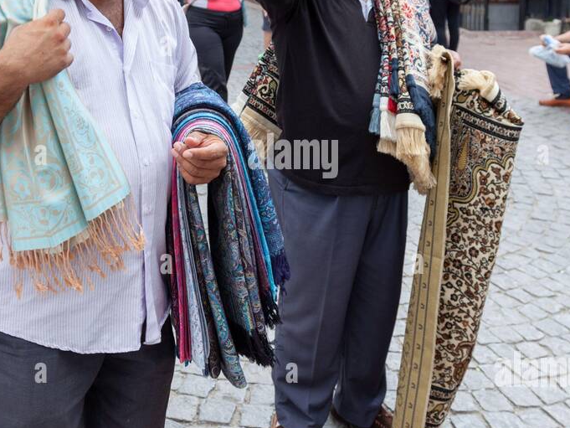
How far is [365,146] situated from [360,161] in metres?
0.06

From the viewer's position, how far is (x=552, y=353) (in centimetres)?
436

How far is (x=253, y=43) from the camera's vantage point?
45.2 feet

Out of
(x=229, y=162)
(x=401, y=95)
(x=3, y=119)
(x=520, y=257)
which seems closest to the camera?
(x=3, y=119)

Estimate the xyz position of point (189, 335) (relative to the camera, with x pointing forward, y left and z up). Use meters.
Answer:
(2.19, 0.24, -0.30)

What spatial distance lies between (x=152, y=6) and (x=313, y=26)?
3.24 feet

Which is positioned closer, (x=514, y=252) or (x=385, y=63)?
(x=385, y=63)

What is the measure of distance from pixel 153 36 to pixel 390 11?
1.20m

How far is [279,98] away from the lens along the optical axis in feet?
10.8

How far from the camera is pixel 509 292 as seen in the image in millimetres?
5081

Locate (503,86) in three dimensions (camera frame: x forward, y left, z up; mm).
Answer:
(10912, -2758, 1607)

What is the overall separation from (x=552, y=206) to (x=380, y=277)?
3.72m

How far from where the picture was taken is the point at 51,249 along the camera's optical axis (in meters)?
1.88

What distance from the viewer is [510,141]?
2.99m

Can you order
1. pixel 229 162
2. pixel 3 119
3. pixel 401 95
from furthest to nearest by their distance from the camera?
1. pixel 401 95
2. pixel 229 162
3. pixel 3 119

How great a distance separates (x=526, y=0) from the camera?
16.8m

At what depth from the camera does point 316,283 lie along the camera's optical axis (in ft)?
10.5

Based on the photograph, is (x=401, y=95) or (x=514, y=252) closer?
(x=401, y=95)

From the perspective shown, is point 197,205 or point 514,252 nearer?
point 197,205

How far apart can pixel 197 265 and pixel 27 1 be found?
2.45 ft

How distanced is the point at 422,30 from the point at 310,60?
44 centimetres

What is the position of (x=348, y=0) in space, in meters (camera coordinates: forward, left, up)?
(3.09, -0.23, 0.76)

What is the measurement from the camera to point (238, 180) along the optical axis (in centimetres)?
219
